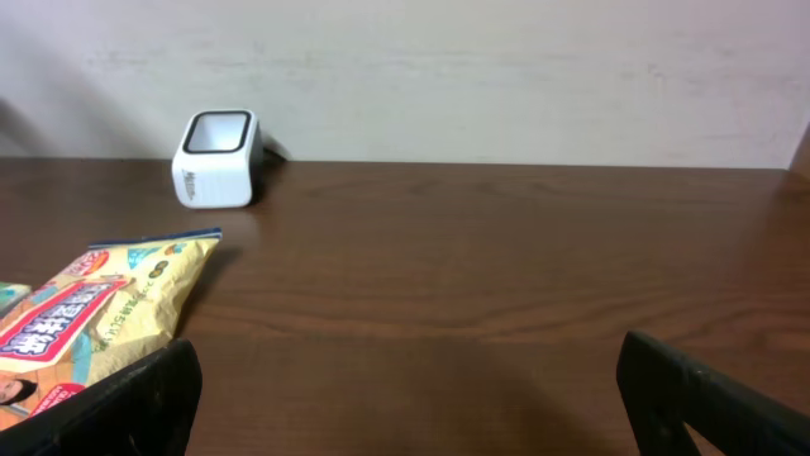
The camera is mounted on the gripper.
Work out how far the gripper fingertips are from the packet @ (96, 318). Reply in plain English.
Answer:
Roughly 30.1 cm.
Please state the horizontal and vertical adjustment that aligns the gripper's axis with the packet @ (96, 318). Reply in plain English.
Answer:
Move 22.3 cm to the left and 11.3 cm down.
